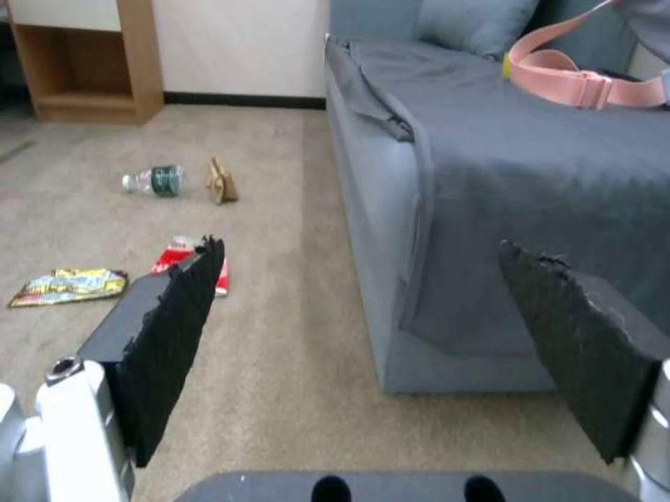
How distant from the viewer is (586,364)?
0.086 meters

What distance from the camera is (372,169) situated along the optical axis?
18.32 inches

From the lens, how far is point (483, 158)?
359 mm

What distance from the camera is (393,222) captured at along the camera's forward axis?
39.6 centimetres

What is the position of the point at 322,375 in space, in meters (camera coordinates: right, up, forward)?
(-0.023, -0.152, 0.558)

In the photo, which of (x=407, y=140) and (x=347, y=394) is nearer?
(x=407, y=140)

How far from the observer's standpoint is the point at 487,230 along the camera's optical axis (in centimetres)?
36.0

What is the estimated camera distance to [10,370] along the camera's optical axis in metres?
0.525

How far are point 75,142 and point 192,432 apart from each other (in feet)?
3.900

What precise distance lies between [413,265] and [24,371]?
604 millimetres

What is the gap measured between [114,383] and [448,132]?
400mm

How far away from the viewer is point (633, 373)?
73 mm

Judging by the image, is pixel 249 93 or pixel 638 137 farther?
pixel 249 93

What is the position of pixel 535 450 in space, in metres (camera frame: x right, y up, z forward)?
(0.287, -0.214, 0.487)

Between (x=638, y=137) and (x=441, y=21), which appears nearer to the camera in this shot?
(x=638, y=137)

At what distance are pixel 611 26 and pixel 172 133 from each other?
1480mm

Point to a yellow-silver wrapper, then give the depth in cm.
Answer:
(70, 286), 66.2 cm

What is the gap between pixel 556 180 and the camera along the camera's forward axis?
361mm

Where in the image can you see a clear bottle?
[153,179]

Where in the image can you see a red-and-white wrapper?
[175, 256]
